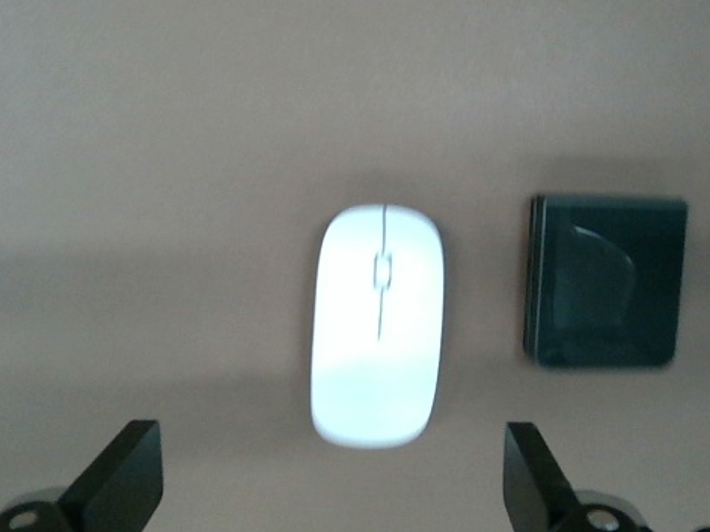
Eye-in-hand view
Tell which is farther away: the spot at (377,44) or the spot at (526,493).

spot at (377,44)

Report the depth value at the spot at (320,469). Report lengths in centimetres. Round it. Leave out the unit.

29

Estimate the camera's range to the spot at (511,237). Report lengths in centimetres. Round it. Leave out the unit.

28

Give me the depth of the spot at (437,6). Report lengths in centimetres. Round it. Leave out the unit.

26

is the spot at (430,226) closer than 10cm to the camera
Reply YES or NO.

NO.

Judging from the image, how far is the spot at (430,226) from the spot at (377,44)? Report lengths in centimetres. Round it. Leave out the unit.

9

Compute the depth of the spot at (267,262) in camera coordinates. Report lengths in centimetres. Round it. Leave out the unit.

28

